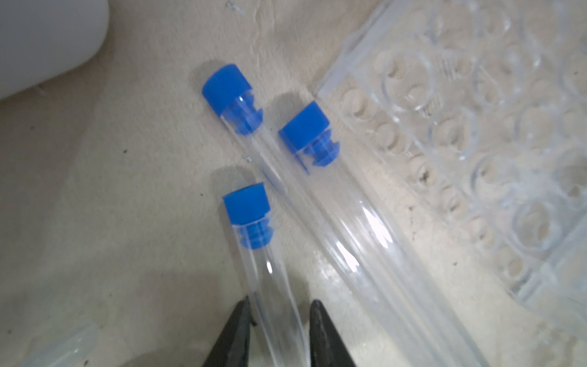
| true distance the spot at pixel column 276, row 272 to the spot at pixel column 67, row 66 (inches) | 4.0 |
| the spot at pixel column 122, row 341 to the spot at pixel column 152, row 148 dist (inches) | 2.9 |
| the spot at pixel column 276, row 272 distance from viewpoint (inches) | 3.8 |
